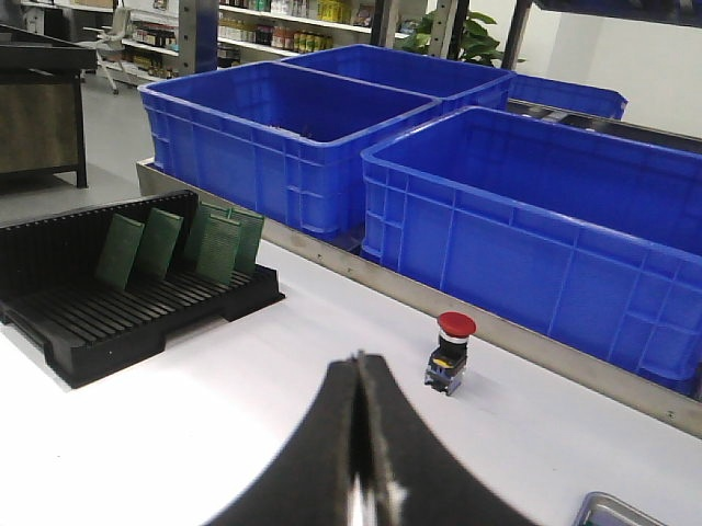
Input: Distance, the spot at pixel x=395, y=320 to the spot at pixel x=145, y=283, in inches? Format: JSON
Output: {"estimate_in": 11.8}
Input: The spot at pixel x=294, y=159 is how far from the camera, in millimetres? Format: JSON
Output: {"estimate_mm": 756}
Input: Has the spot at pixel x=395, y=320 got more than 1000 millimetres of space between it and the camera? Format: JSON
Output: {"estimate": false}
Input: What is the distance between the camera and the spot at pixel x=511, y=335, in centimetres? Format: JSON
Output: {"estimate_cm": 63.4}
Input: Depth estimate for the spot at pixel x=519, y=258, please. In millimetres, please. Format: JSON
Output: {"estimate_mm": 604}
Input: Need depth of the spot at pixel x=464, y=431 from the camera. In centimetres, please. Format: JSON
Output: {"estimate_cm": 50.3}
